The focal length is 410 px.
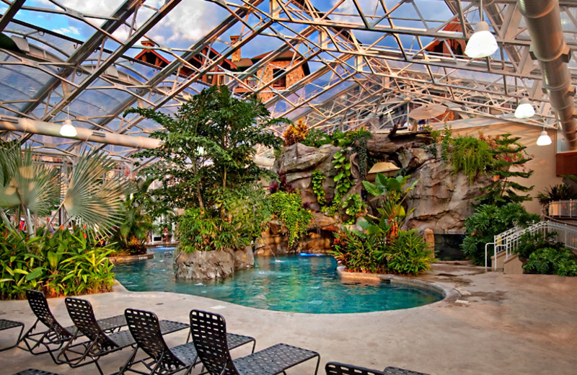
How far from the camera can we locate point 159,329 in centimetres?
335

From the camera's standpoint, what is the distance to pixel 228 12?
14.8 metres

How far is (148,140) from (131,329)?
16.5 meters

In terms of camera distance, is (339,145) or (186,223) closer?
(186,223)

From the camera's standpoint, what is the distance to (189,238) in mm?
11359

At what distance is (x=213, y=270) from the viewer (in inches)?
441

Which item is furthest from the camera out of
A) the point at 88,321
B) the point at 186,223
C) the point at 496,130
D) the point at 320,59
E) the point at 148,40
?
the point at 496,130

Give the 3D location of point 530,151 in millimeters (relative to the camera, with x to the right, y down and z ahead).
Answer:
(12572, -1892, 21406)

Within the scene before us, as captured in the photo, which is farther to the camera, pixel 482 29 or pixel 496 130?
pixel 496 130

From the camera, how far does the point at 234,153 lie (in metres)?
11.6

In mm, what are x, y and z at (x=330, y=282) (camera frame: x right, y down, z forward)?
(1069, 2403, 10438)

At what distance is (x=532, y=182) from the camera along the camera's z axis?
2122cm

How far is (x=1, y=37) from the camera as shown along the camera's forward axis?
38.0 ft

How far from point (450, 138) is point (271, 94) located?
1114cm

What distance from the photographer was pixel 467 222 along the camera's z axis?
13156 mm

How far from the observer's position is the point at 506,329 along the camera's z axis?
5.28 m

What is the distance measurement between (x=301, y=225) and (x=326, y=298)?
29.5 ft

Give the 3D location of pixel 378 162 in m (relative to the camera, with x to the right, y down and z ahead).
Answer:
(3.94, -1.09, 18.06)

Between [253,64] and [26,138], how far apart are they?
9849 mm

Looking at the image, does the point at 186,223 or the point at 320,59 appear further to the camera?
the point at 320,59

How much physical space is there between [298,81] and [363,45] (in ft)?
14.8

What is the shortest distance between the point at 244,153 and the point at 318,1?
27.4ft

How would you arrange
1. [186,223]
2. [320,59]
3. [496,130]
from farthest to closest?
[496,130], [320,59], [186,223]
